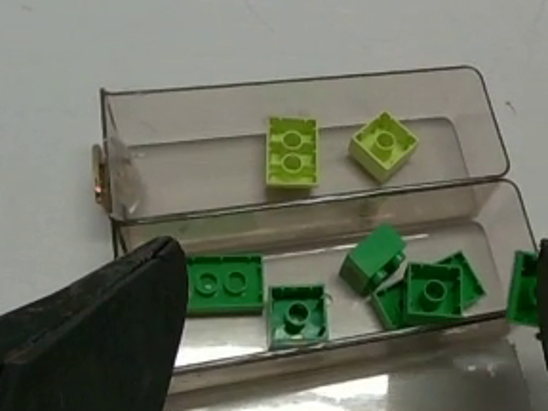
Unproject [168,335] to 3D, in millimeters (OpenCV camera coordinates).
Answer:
(-19, 24, 144)

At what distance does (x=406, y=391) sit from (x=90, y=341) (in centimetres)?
34.9

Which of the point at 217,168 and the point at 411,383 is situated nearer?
the point at 411,383

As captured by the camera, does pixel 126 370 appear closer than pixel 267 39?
Yes

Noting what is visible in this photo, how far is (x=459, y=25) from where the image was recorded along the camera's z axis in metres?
0.543

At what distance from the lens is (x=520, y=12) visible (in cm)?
55.3

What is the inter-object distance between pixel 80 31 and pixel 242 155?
141mm

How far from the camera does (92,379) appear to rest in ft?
0.361

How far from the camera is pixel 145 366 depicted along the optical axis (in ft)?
0.432

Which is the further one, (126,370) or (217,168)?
(217,168)

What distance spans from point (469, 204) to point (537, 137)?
3.77 inches

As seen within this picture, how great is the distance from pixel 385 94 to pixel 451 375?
0.627 ft

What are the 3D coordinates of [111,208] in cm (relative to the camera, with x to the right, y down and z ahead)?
(-8.3, 0.1, 40.6)

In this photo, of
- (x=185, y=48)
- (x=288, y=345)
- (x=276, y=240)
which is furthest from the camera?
(x=185, y=48)

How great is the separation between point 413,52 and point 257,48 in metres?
0.112

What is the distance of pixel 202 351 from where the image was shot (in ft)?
1.426

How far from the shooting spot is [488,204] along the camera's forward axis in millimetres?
462

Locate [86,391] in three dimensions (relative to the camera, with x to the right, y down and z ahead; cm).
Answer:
(-2.5, 2.5, 10.8)

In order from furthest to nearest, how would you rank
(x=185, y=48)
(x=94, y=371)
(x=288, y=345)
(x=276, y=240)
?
(x=185, y=48) → (x=276, y=240) → (x=288, y=345) → (x=94, y=371)

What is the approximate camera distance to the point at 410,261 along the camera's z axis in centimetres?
46.4

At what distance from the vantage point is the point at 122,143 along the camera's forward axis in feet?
1.449

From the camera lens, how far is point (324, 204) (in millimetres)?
414

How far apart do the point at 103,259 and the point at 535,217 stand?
27.4cm
